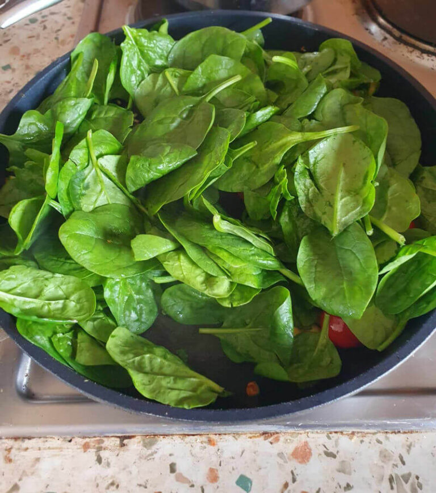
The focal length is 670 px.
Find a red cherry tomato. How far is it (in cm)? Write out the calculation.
Position in the image: (340, 332)
Edges: (321, 313), (354, 347)
Apparent size = √((354 - 321)² + (347 - 313)²) = 47 px
Real size ≈ 2.6 cm
Depth = focal length · real size / apparent size = 670 · 2.6 / 47 = 37.1 cm
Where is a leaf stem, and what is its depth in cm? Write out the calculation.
Position in the image: (230, 330)
Edges: (198, 331), (264, 328)
Apparent size = √((264 - 198)² + (331 - 328)²) = 66 px
Real size ≈ 3.7 cm
Depth = focal length · real size / apparent size = 670 · 3.7 / 66 = 37.6 cm
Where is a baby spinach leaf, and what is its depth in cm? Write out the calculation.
Position in the image: (265, 155)
Edges: (215, 186), (352, 127)
Apparent size = √((352 - 215)² + (186 - 127)²) = 149 px
Real size ≈ 8.3 cm
Depth = focal length · real size / apparent size = 670 · 8.3 / 149 = 37.3 cm
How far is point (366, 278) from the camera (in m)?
0.340
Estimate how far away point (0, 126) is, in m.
0.391
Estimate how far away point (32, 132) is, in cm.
38.9
